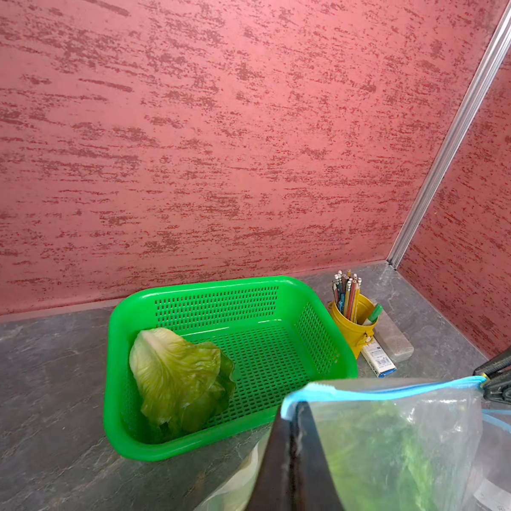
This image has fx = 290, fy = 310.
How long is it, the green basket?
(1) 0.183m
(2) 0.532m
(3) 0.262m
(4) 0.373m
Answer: 4
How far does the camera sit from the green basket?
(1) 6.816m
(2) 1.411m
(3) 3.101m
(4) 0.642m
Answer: 4
